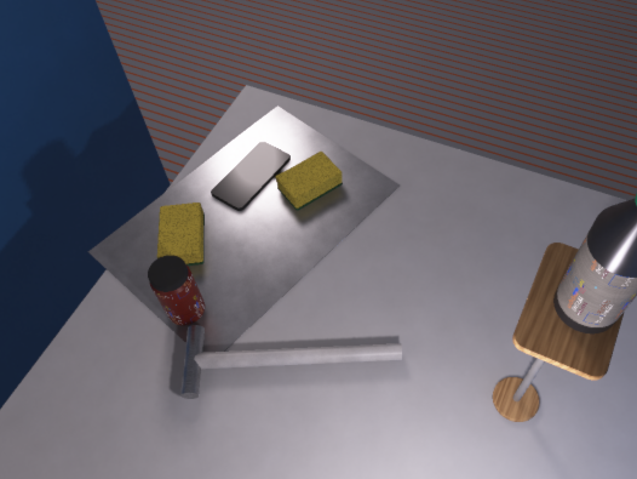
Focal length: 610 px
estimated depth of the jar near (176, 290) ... 89.9 centimeters
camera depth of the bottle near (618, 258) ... 51.6 centimeters
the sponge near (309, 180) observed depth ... 109.7 centimeters
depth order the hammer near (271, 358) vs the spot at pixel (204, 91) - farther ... the spot at pixel (204, 91)
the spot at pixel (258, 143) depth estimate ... 119.0 centimeters
